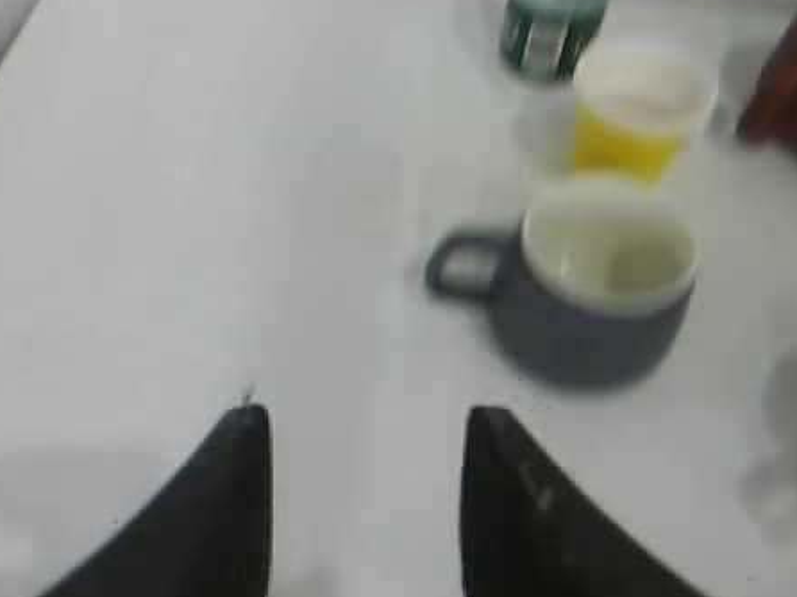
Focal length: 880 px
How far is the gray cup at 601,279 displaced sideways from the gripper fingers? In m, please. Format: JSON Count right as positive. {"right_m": 0.123}
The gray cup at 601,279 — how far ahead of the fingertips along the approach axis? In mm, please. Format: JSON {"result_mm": 305}
